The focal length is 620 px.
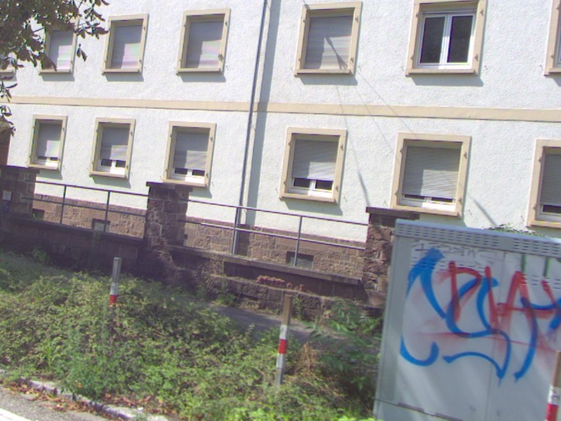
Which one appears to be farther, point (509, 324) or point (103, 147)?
point (103, 147)

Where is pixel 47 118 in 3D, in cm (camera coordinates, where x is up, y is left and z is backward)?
(283, 748, -1910)

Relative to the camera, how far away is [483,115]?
13851 millimetres

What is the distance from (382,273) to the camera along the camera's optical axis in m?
8.40

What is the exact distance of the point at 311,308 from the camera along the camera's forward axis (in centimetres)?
866

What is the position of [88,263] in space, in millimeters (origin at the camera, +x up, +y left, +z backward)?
(-871, 3276, -10257)

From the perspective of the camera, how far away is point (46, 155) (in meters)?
19.2

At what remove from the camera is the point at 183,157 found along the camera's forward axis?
17079 millimetres

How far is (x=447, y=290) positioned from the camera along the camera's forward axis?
4.37 meters

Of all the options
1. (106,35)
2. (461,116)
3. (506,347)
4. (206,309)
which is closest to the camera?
(506,347)

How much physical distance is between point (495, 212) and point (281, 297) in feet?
21.8

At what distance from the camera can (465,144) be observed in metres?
14.0

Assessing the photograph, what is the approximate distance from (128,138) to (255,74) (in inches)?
177

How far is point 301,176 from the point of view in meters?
15.6

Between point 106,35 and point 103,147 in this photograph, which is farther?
point 103,147

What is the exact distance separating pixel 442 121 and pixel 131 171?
334 inches

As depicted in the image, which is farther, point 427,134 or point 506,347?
point 427,134

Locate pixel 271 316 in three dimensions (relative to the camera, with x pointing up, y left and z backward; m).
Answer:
(-1.43, 0.16, -8.86)

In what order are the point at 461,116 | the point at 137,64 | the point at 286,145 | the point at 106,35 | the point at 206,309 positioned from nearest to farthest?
the point at 106,35 → the point at 206,309 → the point at 461,116 → the point at 286,145 → the point at 137,64

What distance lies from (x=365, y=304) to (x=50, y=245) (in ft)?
18.8

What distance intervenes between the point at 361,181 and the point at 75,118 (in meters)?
9.24

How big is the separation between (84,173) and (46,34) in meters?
12.3

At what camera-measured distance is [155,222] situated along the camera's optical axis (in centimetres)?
989
